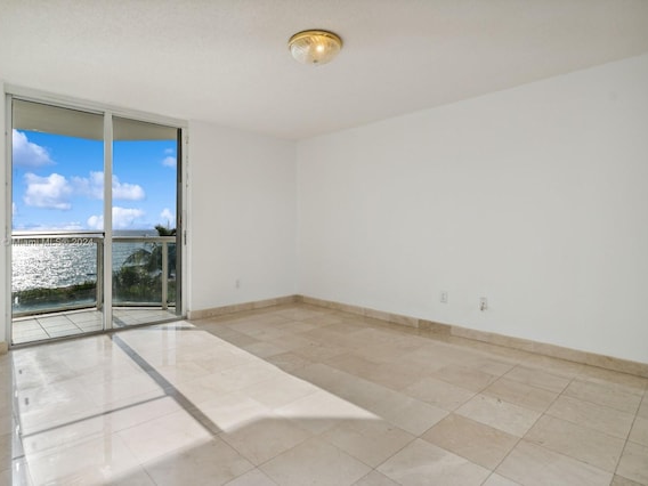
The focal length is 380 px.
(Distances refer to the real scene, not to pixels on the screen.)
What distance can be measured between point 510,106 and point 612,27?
1.11 metres

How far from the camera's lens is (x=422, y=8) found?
91.7 inches

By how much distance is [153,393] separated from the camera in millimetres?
2642

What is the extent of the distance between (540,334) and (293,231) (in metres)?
3.60

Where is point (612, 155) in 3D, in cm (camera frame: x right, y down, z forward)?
(236, -72, 317)

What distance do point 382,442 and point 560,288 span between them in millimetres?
2354

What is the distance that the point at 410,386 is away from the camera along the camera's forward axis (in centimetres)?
282

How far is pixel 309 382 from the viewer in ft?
9.34

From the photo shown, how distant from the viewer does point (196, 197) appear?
477 centimetres

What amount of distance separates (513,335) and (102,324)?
4.39 m

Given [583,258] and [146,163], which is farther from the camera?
[146,163]

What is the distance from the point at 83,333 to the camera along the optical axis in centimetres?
397

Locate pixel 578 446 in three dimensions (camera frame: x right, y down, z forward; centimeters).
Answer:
(137, 110, 208)

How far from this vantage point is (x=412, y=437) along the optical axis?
2.13 meters

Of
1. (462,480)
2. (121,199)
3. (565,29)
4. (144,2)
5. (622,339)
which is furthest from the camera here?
(121,199)

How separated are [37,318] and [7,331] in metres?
0.95

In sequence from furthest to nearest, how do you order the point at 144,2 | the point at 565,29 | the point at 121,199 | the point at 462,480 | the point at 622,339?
the point at 121,199 → the point at 622,339 → the point at 565,29 → the point at 144,2 → the point at 462,480

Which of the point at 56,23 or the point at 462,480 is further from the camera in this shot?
the point at 56,23

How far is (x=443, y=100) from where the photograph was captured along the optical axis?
4.03 meters

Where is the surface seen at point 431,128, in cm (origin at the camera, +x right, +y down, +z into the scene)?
(121, -129, 429)

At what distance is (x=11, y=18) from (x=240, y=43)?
143 centimetres

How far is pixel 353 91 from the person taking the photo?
3.75 m
